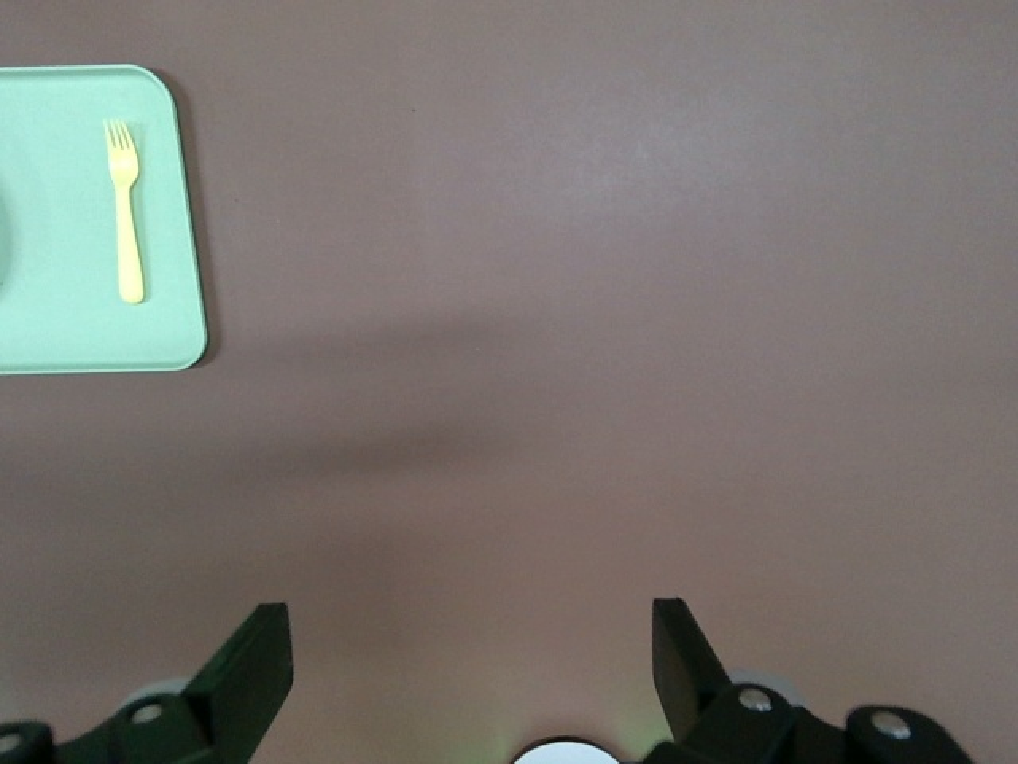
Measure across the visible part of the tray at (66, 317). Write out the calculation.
Actual span ≈ 27.0 cm
Edge pixels: (96, 67), (103, 370)
Span in pixels = √((103 - 96)² + (370 - 67)²) = 303 px
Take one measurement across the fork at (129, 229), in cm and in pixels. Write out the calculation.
Actual span ≈ 16.0 cm
Edge pixels: (119, 121), (136, 303)
Span in pixels = √((136 - 119)² + (303 - 121)²) = 183 px
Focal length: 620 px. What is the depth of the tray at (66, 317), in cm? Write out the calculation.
Depth = focal length × actual span / span in pixels = 620 × 27.0 / 303 = 55.2 cm
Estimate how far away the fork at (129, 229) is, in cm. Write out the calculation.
Depth = focal length × actual span / span in pixels = 620 × 16.0 / 183 = 54.2 cm
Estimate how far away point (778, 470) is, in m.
0.601
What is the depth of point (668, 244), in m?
0.550
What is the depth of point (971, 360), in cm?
56.7
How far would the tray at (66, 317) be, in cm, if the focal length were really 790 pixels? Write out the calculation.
Depth = focal length × actual span / span in pixels = 790 × 27.0 / 303 = 70.4 cm
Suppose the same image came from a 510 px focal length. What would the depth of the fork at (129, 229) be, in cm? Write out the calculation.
Depth = focal length × actual span / span in pixels = 510 × 16.0 / 183 = 44.6 cm
